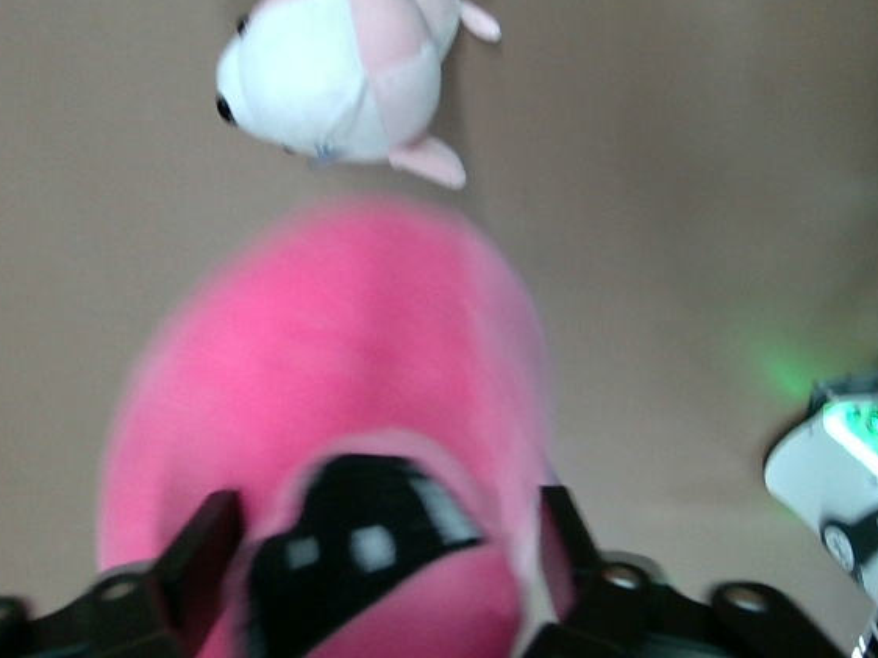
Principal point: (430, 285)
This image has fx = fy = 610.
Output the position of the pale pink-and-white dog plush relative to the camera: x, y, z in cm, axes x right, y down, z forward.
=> (-4.1, -10.0, 27.6)
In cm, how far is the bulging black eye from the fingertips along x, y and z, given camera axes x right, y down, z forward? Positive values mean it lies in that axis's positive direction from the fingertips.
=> (-9.2, -14.8, 14.0)
